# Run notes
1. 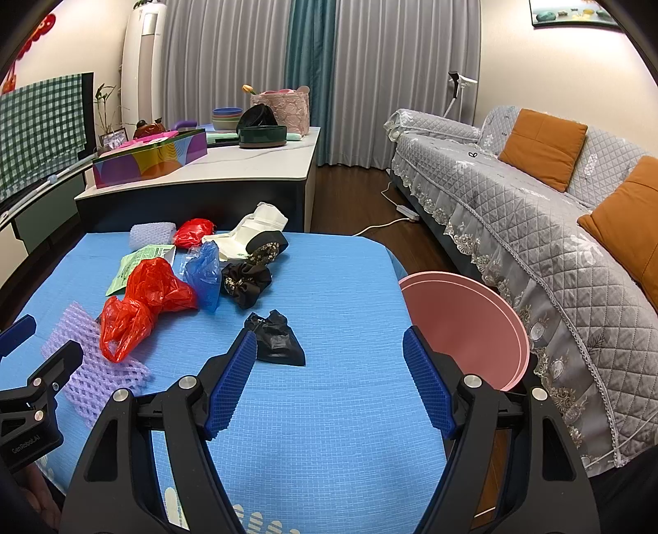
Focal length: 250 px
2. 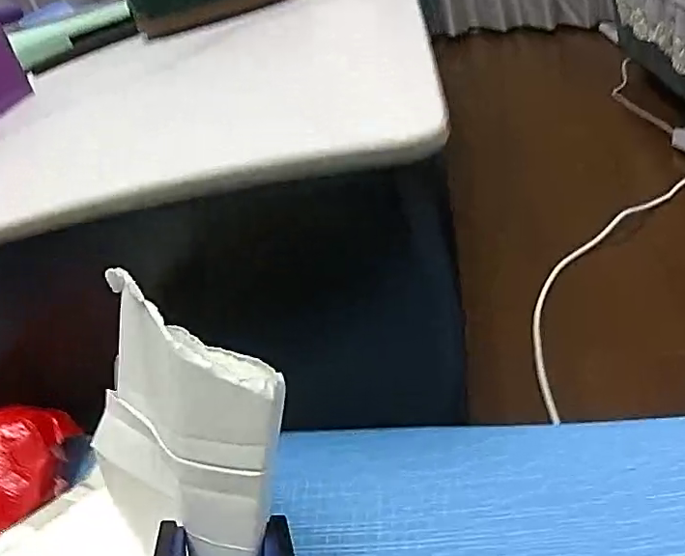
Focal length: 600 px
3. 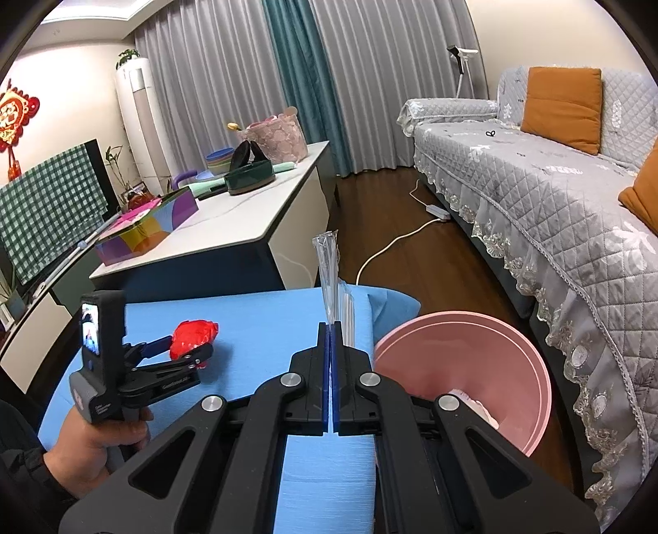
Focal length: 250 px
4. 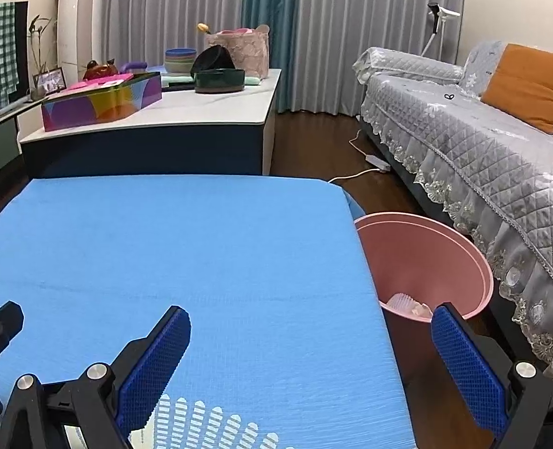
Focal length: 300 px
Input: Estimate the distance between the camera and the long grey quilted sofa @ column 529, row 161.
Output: It's roughly 43.7 centimeters from the lens.
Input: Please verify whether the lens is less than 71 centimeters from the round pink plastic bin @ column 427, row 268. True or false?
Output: True
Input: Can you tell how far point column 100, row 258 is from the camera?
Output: About 33.7 centimeters from the camera.
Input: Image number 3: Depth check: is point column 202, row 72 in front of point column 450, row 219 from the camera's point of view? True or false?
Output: False
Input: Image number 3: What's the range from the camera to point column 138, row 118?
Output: 134.9 centimeters or so.
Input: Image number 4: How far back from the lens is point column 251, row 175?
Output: It's roughly 53.3 centimeters from the lens.
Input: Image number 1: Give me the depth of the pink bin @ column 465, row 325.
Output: Approximately 43.5 centimeters.
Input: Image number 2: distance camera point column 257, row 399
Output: About 10.1 centimeters from the camera.
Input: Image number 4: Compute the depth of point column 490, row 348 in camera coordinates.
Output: Looks like 6.9 centimeters.
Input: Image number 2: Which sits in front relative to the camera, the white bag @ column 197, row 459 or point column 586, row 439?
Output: The white bag @ column 197, row 459.
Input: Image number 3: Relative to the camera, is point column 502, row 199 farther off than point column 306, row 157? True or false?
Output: False
